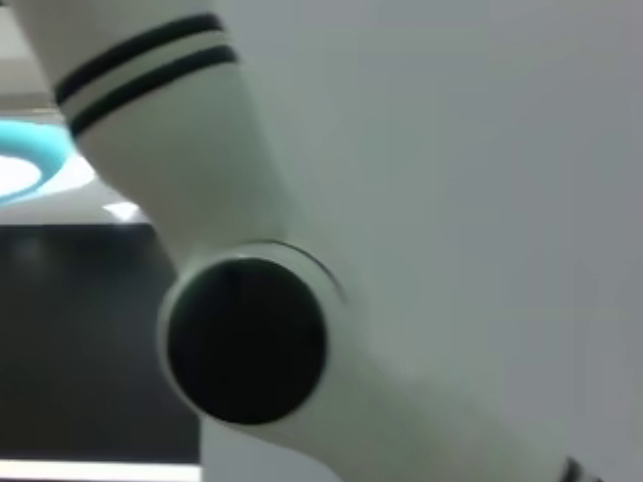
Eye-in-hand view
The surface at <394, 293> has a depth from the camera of 766 mm.
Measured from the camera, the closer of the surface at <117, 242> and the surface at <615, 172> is the surface at <615, 172>.
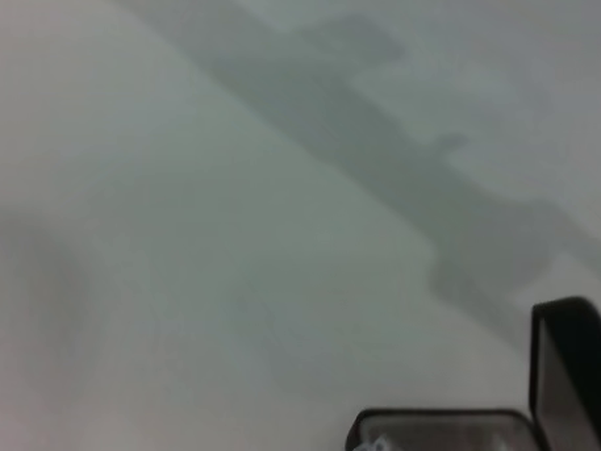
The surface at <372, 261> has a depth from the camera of 354 mm.
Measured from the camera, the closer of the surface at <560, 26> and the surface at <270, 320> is the surface at <270, 320>.
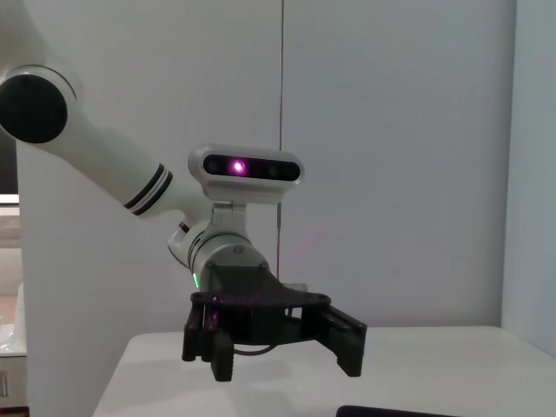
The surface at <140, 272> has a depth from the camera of 805 mm.
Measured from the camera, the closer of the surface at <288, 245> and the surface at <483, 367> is the surface at <483, 367>.
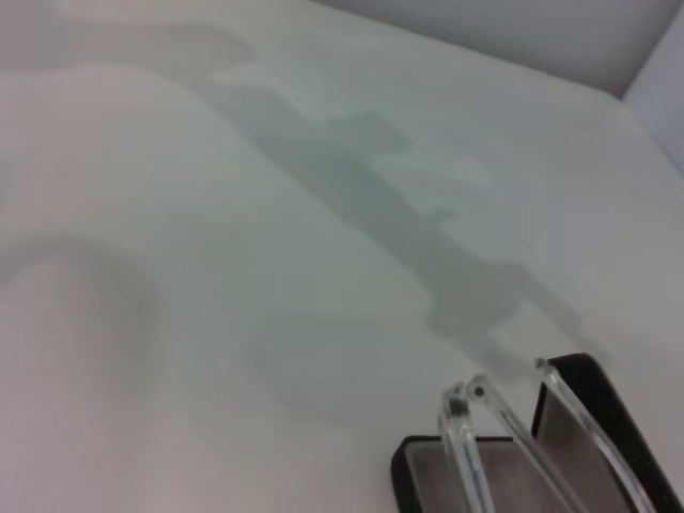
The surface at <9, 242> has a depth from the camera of 303 mm.
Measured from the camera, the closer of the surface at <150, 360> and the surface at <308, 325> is the surface at <150, 360>.
